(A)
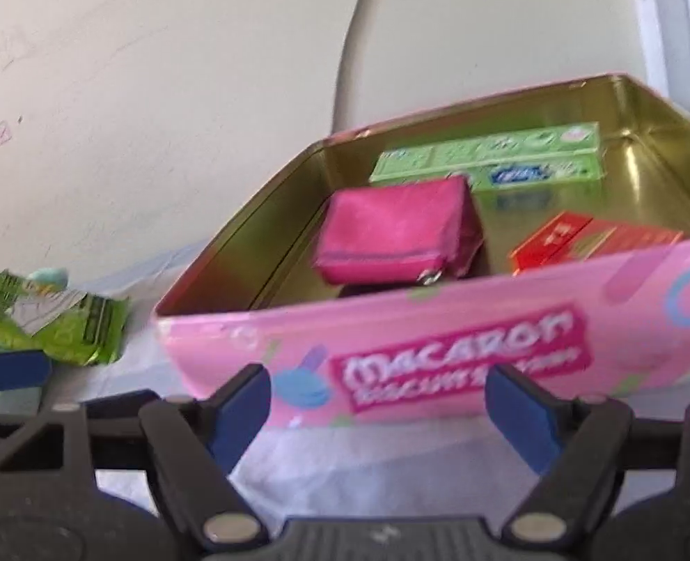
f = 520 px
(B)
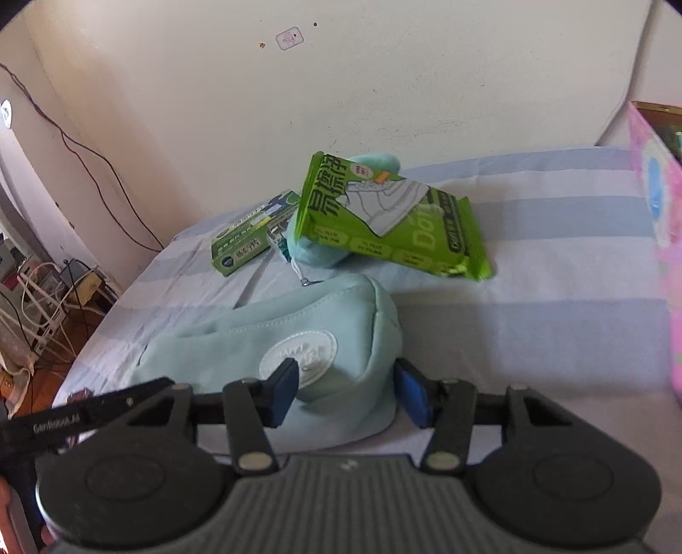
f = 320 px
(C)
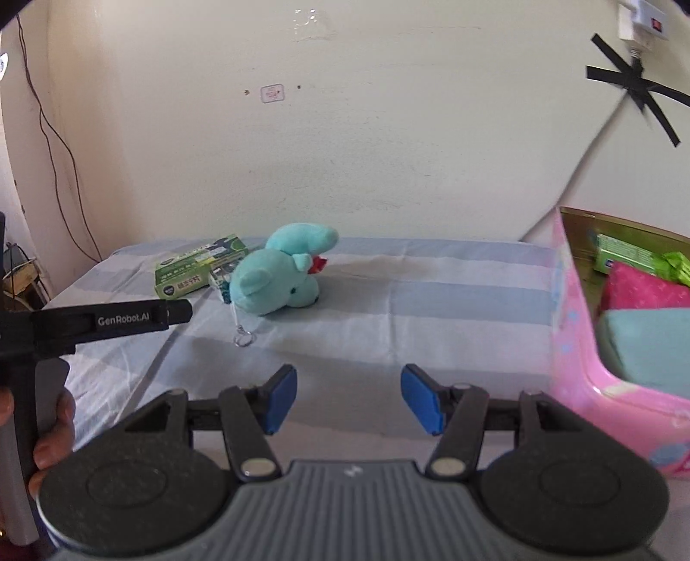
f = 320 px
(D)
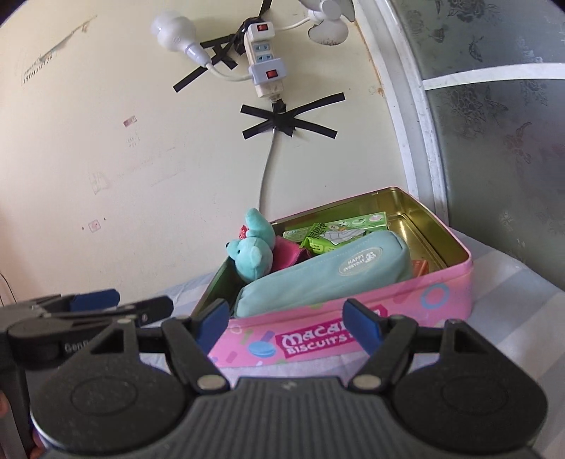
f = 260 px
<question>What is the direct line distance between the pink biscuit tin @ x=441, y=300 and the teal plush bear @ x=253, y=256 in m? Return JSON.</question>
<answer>{"result_m": 0.249}</answer>
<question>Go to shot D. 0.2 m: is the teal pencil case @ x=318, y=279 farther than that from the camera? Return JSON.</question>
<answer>{"result": true}</answer>
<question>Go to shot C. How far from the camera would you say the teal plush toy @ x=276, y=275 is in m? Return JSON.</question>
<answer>{"result_m": 0.259}</answer>
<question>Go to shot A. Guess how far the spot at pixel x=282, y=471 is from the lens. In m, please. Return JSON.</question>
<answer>{"result_m": 0.231}</answer>
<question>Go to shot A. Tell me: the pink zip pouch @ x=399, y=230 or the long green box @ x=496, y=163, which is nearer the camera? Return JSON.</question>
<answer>{"result": "pink zip pouch"}</answer>
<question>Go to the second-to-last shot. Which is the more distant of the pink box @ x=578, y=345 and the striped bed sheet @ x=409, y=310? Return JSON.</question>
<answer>{"result": "striped bed sheet"}</answer>
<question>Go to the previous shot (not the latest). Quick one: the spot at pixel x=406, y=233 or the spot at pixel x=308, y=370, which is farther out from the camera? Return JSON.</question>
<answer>{"result": "spot at pixel x=406, y=233"}</answer>
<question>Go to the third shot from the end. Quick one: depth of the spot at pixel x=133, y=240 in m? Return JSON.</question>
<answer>{"result_m": 0.621}</answer>
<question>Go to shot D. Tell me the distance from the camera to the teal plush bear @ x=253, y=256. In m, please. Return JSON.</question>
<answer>{"result_m": 0.364}</answer>
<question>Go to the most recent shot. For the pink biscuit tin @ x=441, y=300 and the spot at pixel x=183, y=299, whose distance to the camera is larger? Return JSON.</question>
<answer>{"result": "spot at pixel x=183, y=299"}</answer>
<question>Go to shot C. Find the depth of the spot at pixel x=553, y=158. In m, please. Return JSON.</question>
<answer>{"result_m": 0.321}</answer>
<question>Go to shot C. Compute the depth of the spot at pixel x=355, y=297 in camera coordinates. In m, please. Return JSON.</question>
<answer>{"result_m": 0.307}</answer>
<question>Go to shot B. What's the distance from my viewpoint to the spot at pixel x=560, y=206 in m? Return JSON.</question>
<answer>{"result_m": 0.208}</answer>
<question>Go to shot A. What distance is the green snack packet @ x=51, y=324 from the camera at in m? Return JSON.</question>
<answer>{"result_m": 0.372}</answer>
